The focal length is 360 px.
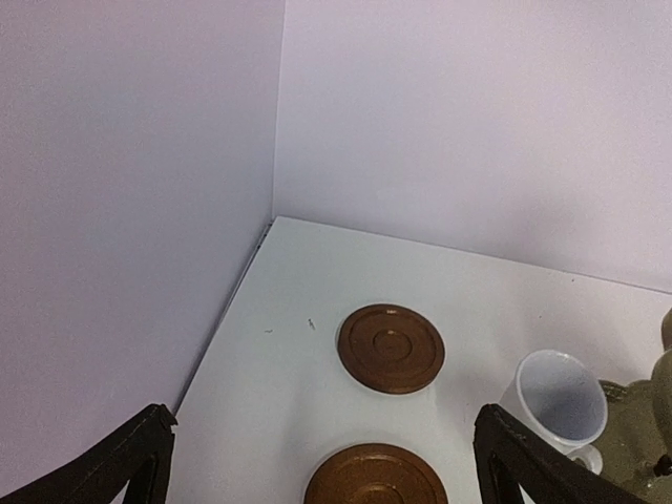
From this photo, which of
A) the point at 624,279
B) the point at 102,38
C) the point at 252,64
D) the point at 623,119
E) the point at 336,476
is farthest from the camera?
the point at 624,279

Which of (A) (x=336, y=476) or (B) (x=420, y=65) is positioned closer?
(A) (x=336, y=476)

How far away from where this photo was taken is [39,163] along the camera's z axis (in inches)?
4.36

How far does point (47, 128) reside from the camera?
0.111 metres

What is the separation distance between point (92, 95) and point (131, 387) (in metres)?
0.182

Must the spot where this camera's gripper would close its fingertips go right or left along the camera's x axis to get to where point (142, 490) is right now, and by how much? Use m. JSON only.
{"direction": "left", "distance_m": 0.051}

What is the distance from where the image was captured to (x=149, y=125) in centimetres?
18.7

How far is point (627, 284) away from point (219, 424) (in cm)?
70.6

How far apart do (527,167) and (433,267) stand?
199 mm

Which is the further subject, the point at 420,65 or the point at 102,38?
the point at 420,65

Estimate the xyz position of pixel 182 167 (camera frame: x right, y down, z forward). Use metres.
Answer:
(-0.103, -0.056, 0.239)

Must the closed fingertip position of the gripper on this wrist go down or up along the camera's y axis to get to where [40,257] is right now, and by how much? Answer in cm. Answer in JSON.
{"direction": "up", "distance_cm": 4.8}

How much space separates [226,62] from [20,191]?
215 mm

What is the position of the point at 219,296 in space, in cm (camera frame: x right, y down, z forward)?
(-11.3, 5.4, 36.8)

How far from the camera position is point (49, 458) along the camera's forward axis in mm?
119

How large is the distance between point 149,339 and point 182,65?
18.9 cm

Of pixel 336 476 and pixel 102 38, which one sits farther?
pixel 336 476

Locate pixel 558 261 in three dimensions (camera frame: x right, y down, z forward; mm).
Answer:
(388, 27, 510)

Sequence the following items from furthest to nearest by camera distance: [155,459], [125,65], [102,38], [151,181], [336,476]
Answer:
1. [336,476]
2. [151,181]
3. [125,65]
4. [102,38]
5. [155,459]

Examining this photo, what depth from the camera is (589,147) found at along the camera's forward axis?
1.319ft

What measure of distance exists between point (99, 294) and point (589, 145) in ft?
1.895

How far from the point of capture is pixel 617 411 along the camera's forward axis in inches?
10.86

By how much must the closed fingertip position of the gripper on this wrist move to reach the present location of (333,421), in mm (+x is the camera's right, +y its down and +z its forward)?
(7, 97, 188)

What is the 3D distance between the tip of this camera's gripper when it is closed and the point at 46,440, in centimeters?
14.6

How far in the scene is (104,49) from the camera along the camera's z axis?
129 mm

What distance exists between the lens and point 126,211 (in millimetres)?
182

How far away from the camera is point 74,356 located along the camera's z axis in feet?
0.481
